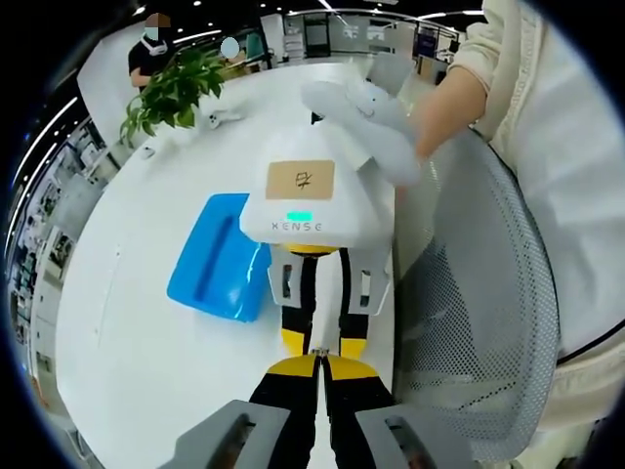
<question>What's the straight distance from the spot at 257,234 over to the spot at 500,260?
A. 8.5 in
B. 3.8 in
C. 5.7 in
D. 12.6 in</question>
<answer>A</answer>
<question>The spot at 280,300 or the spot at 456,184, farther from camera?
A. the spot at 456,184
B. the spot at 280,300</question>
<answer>A</answer>
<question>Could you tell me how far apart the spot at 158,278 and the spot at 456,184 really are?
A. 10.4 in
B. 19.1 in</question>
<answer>B</answer>
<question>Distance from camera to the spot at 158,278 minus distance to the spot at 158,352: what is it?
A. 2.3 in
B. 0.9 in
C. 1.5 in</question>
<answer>A</answer>
